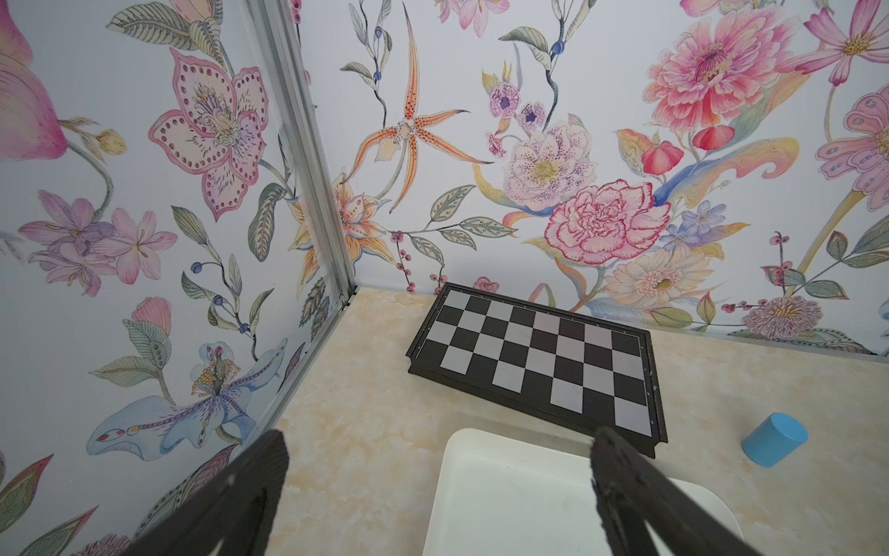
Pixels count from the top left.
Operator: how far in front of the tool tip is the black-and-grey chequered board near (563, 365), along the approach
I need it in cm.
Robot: 25.1
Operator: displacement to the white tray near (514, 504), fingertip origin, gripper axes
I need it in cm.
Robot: right by 7.7 / down by 26.1 / forward by 12.4
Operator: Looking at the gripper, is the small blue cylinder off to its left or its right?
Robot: right
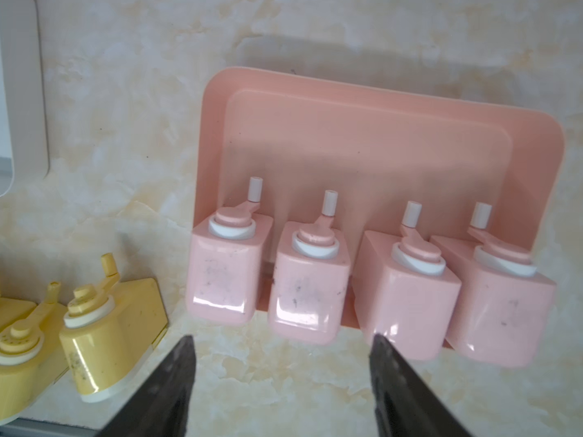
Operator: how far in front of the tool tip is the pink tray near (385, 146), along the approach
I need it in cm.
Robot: 17.5
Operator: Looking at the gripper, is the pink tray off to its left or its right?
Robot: right
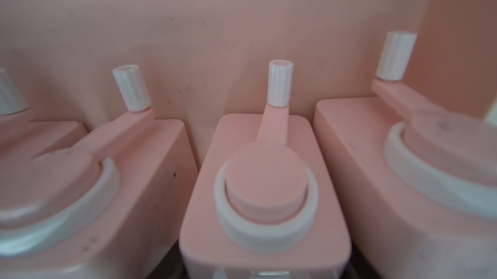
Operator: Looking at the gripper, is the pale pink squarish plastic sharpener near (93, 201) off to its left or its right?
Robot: left
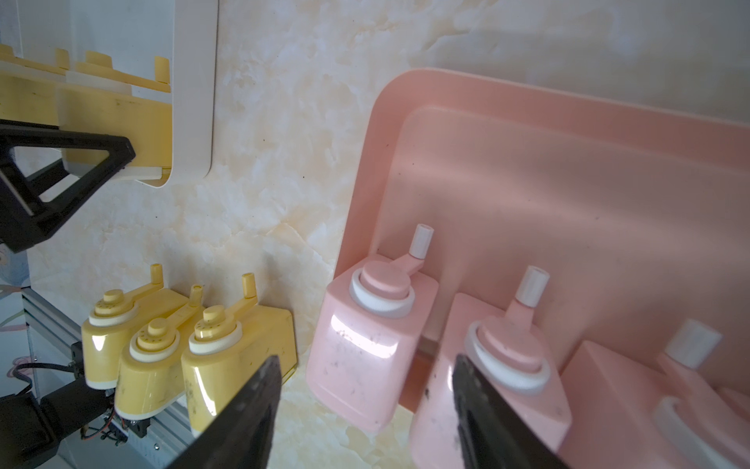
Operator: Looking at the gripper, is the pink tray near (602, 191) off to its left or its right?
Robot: right
